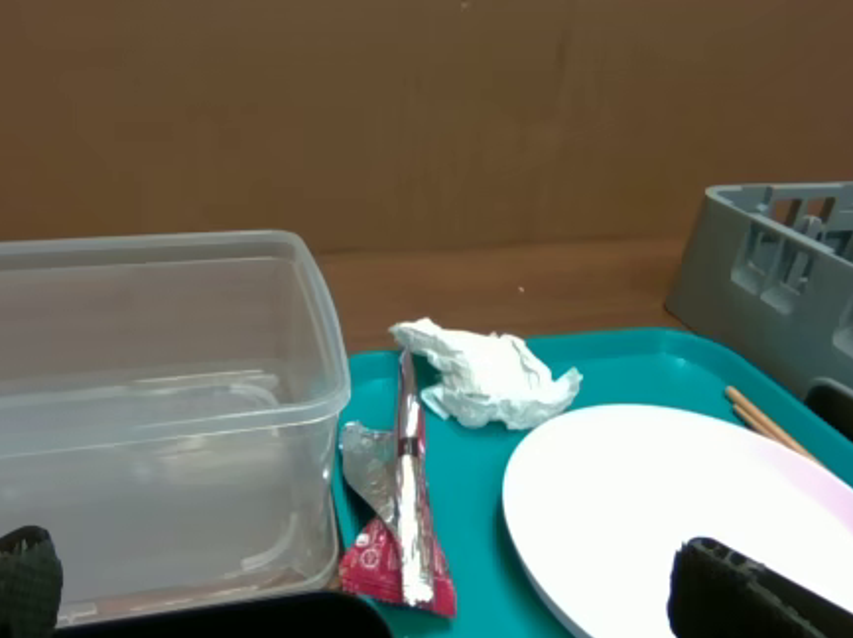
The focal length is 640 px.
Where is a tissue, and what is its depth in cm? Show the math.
Pixel: (495, 386)
Endpoints: (472, 425), (489, 336)
Size in the image = sqrt((489 - 472)^2 + (425 - 336)^2) = 91 px
Physical size ≈ 5.6 cm
Distance from the camera = focal length * physical size / size in the image = 640 * 5.6 / 91 = 39.4 cm
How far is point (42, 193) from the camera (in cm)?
54.4
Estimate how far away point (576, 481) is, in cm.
34.6
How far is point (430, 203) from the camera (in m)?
0.625
